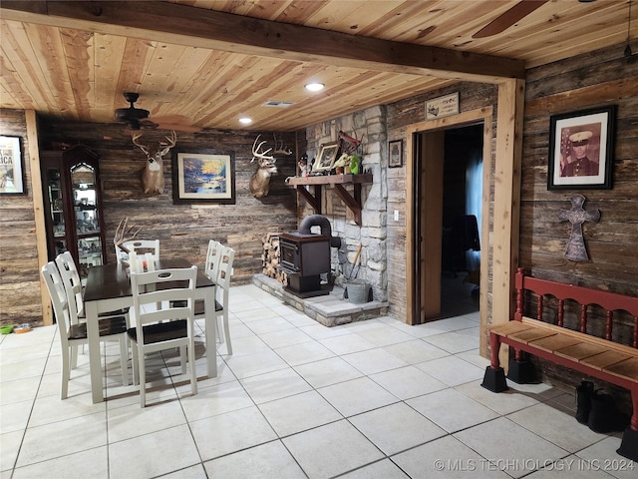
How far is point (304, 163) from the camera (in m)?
5.902
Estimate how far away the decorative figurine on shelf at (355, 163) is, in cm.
480.5
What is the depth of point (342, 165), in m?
4.957
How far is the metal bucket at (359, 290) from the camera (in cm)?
475.0
